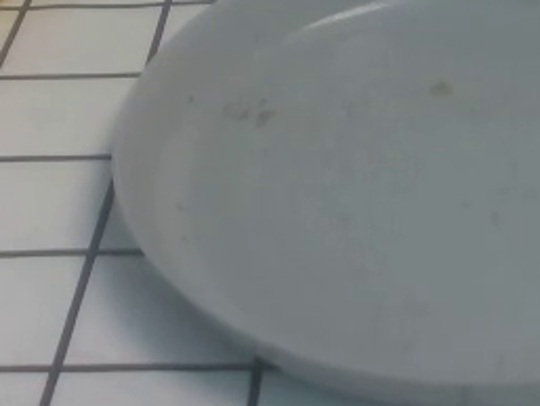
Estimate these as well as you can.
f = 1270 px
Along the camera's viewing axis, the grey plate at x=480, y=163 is 34.2 centimeters out.
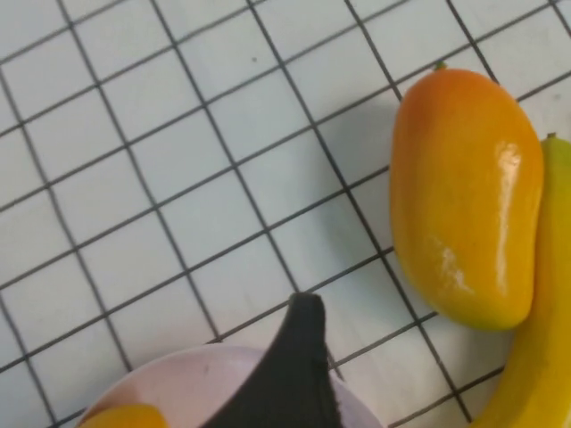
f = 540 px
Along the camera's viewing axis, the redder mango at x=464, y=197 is 22.8 centimeters out.
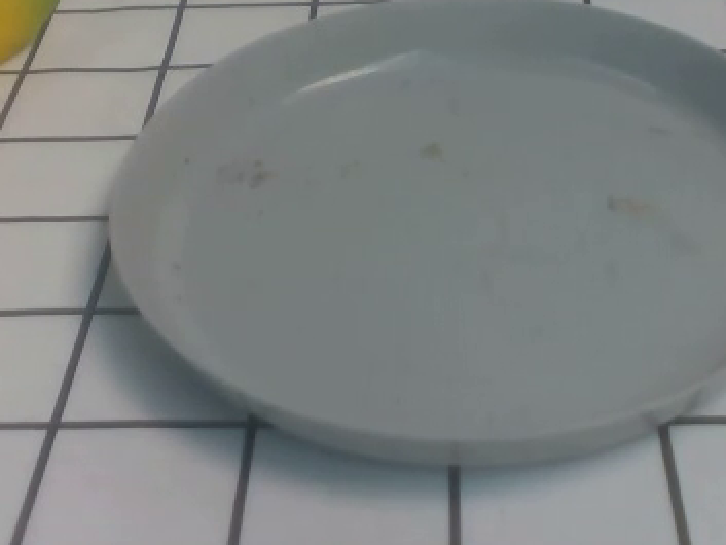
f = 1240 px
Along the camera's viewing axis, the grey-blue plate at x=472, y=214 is 34.7 centimeters out.
